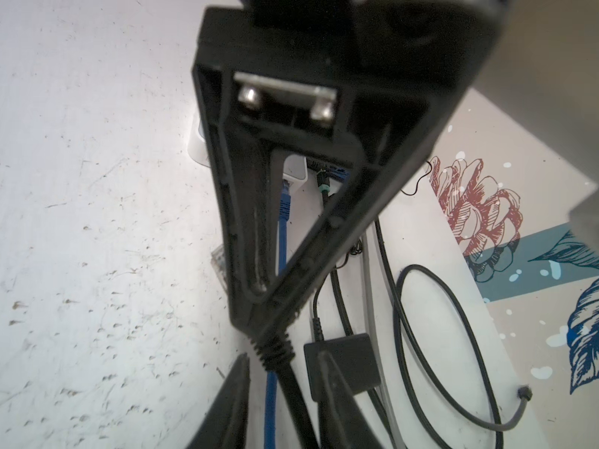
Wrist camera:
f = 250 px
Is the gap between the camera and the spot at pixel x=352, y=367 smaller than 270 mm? yes
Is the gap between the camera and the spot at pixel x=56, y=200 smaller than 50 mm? no
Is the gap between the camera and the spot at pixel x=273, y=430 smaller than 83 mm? no
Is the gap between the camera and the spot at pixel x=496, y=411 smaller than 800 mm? yes
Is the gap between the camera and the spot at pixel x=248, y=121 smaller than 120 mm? yes
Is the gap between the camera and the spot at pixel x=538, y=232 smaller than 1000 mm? yes
